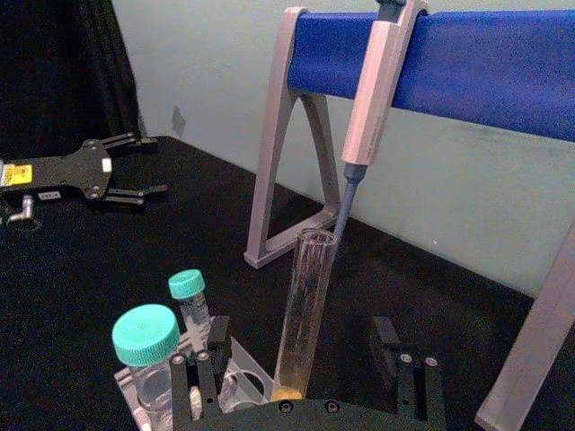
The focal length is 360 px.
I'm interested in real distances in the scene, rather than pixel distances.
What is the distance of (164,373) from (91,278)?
27.9 cm

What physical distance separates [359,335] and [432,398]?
225 millimetres

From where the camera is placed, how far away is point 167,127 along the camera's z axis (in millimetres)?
879

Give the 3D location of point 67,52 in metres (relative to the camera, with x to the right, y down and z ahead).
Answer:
(-0.530, -0.398, 0.853)

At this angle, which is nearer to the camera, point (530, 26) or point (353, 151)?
point (530, 26)

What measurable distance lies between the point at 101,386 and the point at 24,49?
0.844 meters

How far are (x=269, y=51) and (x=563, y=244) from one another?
455mm

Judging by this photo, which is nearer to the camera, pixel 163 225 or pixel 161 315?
pixel 161 315

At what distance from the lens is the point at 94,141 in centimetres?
38.9

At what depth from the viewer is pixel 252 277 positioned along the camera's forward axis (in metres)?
0.414

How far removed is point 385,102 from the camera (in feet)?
0.858

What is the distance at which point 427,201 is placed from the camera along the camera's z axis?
42.5 centimetres

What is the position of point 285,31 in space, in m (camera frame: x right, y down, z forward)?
(0.000, -0.178, 0.339)

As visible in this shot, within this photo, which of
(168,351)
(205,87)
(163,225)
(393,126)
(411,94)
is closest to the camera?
(168,351)

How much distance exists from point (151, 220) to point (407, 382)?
475 millimetres

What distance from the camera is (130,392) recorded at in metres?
0.218

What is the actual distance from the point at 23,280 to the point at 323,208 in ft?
1.286

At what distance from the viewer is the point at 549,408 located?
0.271 meters

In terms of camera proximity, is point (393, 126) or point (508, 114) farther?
point (393, 126)

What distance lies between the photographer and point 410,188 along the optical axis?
436 mm

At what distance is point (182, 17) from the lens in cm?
65.2

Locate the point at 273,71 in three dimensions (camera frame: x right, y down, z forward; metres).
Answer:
(-0.012, -0.145, 0.355)

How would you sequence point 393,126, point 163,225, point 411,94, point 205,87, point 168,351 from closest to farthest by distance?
point 168,351 → point 411,94 → point 393,126 → point 163,225 → point 205,87
